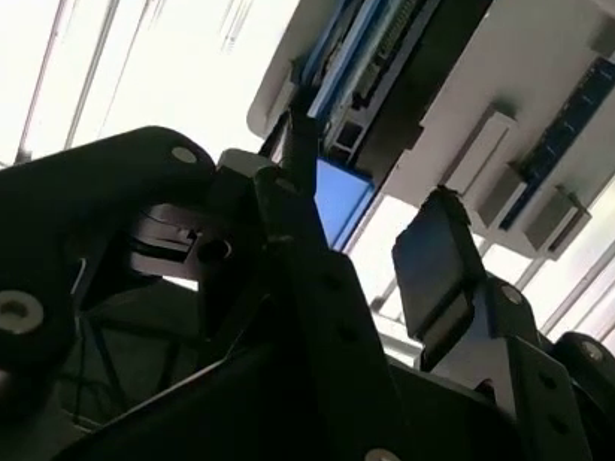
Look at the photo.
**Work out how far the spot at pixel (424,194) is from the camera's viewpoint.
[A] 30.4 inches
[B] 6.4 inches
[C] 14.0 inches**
[C]

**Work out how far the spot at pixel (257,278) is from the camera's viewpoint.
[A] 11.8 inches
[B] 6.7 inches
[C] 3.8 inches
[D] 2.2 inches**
[C]

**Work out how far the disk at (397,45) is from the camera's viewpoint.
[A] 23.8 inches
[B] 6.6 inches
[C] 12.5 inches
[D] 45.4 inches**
[B]

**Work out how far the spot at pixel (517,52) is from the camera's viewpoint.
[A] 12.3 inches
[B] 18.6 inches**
[A]

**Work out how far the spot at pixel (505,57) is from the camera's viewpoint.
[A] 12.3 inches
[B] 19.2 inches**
[A]

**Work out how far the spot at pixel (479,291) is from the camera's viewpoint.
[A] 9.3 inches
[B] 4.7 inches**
[B]

